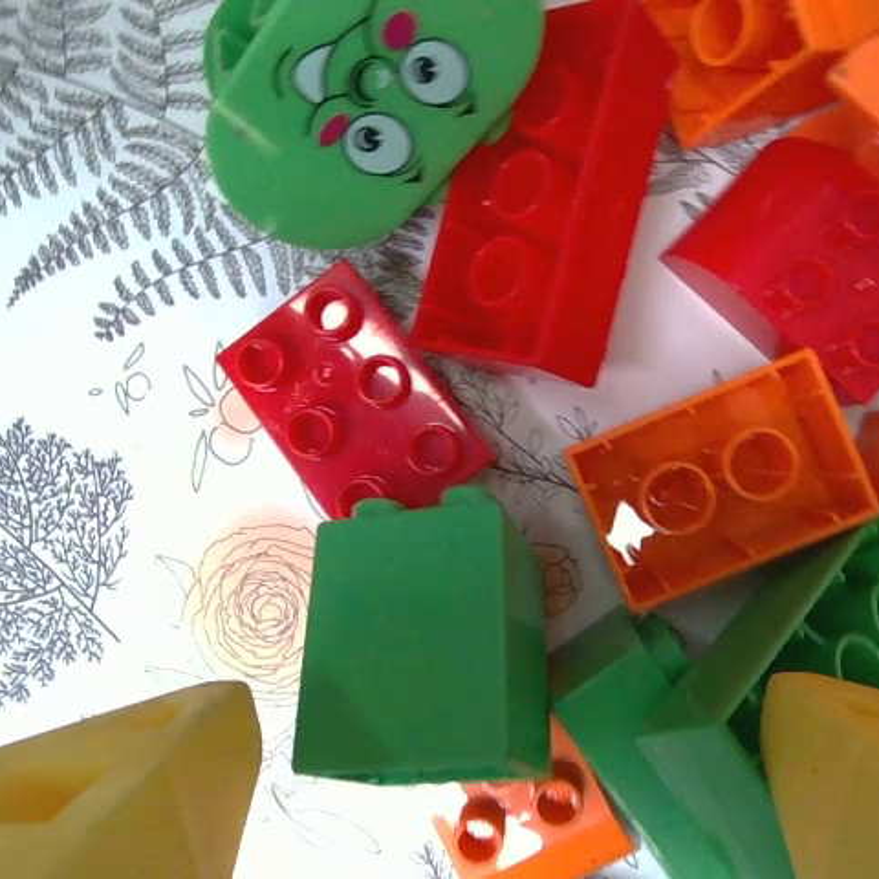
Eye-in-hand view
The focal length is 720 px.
<question>When adding a border on one side to centre the orange brick at (x=746, y=471), which side gets the border, right or left? Format: JSON</question>
<answer>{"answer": "right"}</answer>
<question>If you removed whichever of the red lego at (x=526, y=273) or the orange brick at (x=746, y=471) is further right in the image, which would remain? Format: JSON</question>
<answer>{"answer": "the red lego"}</answer>
<question>With a gradient filter shading the lower part of the frame, which of the orange brick at (x=746, y=471) or the green brick at (x=425, y=687) receives heavier shading? Format: JSON</question>
<answer>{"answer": "the green brick"}</answer>
